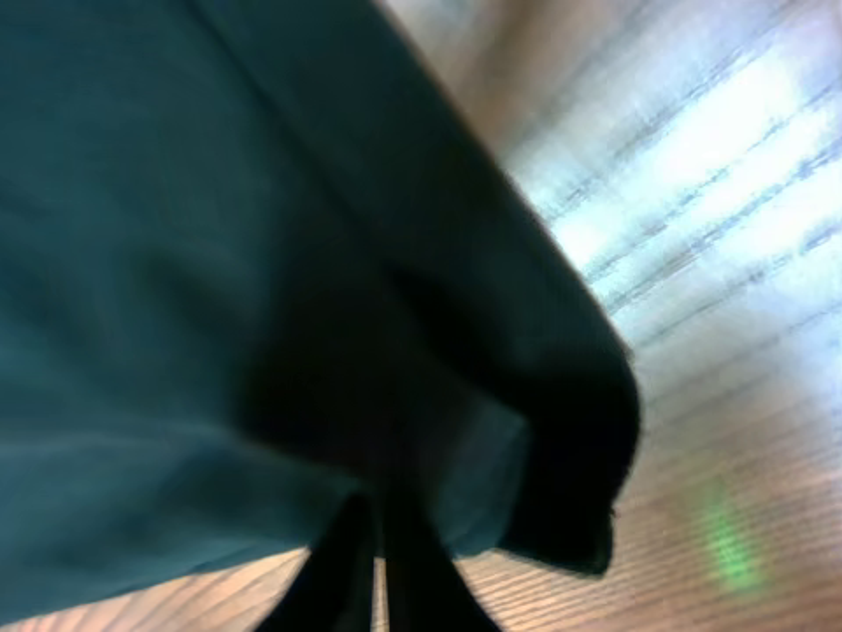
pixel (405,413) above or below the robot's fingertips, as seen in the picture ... Above
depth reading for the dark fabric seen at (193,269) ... 102 millimeters
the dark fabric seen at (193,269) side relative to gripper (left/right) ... Left
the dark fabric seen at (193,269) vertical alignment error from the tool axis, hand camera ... Up: 36 millimeters
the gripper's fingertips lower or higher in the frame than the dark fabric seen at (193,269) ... Lower
